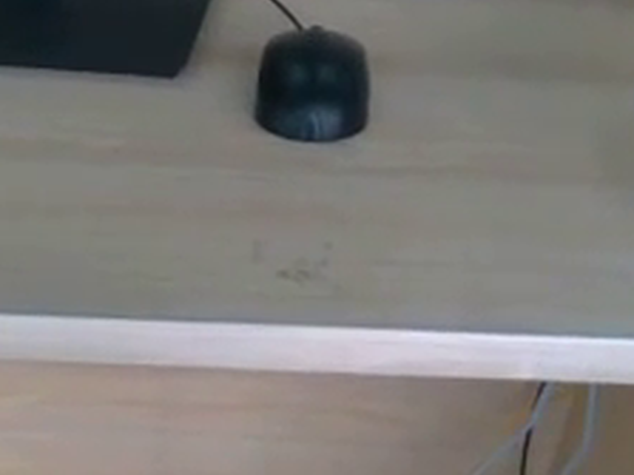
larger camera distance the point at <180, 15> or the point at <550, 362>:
point at <180, 15>
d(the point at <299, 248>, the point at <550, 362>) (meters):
0.100
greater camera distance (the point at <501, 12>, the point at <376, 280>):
point at <501, 12>
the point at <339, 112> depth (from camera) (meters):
0.434
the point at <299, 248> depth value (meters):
0.350
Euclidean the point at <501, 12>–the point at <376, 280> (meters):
0.323
